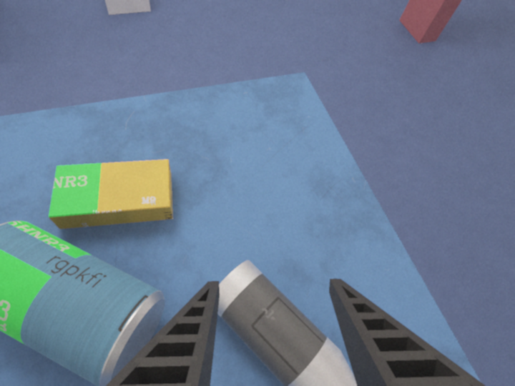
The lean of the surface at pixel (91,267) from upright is 45°.
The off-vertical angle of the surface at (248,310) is 66°.
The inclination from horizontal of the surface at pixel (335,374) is 21°.
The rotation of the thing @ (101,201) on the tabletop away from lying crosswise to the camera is 9°.
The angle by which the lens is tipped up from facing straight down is 31°.
